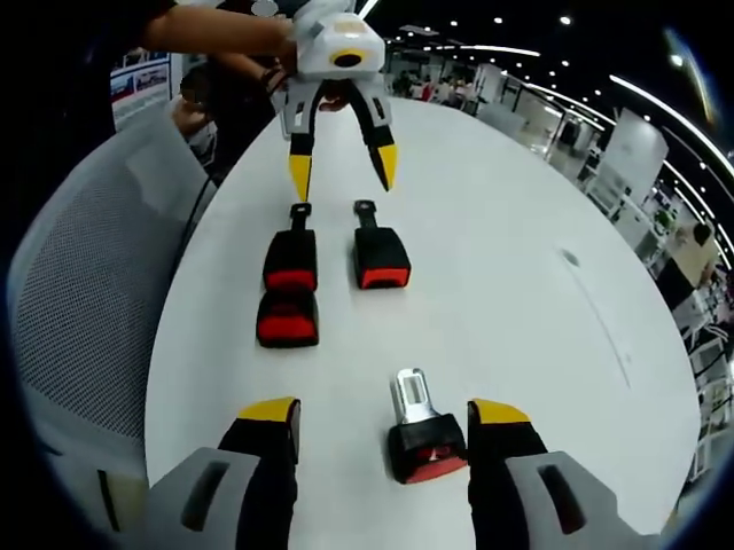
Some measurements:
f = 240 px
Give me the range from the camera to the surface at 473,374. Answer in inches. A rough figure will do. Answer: 8 in.
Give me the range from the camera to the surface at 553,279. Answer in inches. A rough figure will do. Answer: 12 in.
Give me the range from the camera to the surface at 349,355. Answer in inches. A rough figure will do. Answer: 8 in.
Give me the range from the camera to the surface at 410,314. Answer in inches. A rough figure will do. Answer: 9 in.
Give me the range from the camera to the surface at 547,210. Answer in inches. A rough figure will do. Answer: 18 in.
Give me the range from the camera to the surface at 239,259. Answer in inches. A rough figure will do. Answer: 10 in.
